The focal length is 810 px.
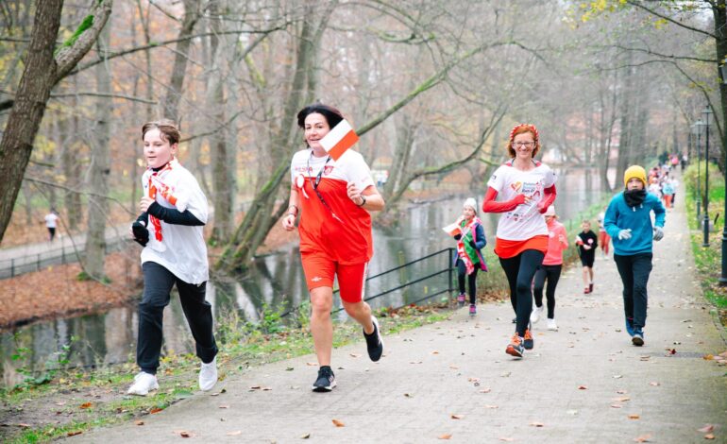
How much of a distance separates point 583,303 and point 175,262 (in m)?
9.91

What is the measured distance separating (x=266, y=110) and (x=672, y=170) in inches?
2286

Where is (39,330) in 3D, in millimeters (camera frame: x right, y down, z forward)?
(-8659, 2886, 21531)

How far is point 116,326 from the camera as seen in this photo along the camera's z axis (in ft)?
70.7

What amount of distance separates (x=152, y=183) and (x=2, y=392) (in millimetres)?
3776

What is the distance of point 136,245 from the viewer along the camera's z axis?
18.3 m

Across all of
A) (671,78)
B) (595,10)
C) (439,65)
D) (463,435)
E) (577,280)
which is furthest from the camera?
(671,78)

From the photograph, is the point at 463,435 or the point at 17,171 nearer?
the point at 463,435

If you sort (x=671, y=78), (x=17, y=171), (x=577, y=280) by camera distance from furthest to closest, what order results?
(x=671, y=78)
(x=577, y=280)
(x=17, y=171)

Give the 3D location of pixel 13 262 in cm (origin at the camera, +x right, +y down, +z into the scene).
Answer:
(-1256, 144, 2895)

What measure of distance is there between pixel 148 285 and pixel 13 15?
14963 millimetres

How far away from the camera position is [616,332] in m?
10.2

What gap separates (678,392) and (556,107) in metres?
26.8

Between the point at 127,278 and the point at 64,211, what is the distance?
1744 centimetres

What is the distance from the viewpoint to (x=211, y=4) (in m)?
17.4

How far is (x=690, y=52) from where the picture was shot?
22.9 m

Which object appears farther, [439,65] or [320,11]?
[439,65]

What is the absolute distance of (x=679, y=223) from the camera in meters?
32.2

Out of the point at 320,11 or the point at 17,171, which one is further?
the point at 320,11

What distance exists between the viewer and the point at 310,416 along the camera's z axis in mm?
5480

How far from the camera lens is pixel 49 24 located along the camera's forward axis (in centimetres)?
845

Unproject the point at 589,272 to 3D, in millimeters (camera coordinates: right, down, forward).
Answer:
(4399, 983, 15688)

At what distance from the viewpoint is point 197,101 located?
23.3 metres
